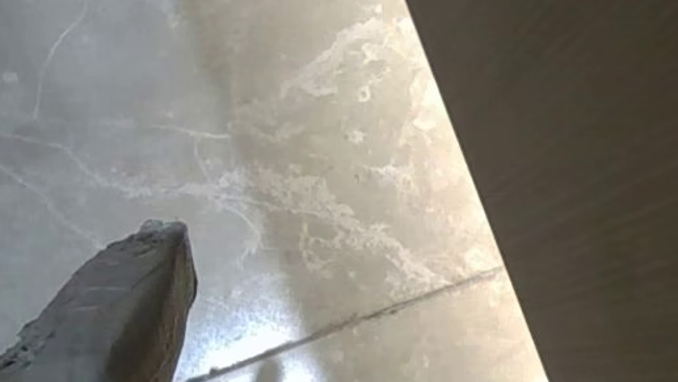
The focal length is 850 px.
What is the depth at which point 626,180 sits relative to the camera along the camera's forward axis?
290mm

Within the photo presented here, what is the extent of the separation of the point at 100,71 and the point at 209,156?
0.089 meters

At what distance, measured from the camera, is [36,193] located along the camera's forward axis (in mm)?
574

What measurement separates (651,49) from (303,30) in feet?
1.306

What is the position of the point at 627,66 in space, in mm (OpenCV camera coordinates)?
(94, -40, 272)

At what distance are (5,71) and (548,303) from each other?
39.5cm

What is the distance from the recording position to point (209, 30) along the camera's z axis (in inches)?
24.45

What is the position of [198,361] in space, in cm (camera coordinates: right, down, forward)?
(-9.1, 11.3, 56.5)

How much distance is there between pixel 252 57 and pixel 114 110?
100 mm

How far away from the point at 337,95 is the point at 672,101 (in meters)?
0.386

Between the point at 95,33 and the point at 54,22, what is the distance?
0.084 ft

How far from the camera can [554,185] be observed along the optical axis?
33.9 centimetres

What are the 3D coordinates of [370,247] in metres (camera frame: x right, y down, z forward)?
(0.023, 0.040, 0.604)

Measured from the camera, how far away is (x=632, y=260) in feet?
0.981

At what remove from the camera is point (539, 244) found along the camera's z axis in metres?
0.364

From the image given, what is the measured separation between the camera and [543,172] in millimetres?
344

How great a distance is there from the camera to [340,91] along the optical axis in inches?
24.71

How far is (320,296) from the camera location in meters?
0.589
